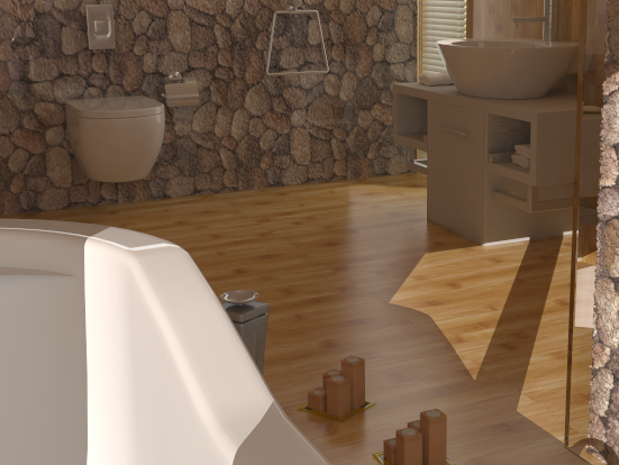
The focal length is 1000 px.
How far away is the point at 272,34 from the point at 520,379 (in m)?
2.64

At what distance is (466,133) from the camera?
393cm

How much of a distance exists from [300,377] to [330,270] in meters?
1.00

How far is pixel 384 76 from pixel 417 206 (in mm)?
891

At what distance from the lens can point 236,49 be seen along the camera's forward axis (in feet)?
15.9

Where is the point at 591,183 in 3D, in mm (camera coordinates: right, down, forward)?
(586, -101, 2038)

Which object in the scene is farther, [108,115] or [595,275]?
[108,115]

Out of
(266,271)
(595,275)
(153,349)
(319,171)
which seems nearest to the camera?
(153,349)

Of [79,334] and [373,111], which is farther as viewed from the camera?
[373,111]

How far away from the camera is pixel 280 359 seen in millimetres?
2818

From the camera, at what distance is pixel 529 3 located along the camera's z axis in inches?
168

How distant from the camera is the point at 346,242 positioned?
159 inches

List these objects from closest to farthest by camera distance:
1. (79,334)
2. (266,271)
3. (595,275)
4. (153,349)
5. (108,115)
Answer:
(153,349) → (79,334) → (595,275) → (266,271) → (108,115)

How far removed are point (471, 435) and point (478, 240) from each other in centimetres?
172

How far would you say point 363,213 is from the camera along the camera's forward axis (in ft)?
14.8

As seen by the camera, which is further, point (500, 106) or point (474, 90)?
point (474, 90)

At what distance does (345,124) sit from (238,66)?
650mm

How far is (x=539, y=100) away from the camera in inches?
150

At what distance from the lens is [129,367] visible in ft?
4.46

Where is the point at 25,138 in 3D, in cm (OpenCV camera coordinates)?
(-128, -42, 458)

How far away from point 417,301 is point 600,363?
1224mm

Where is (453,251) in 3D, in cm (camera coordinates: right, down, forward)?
(56, 7, 386)

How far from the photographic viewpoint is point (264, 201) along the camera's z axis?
4790mm
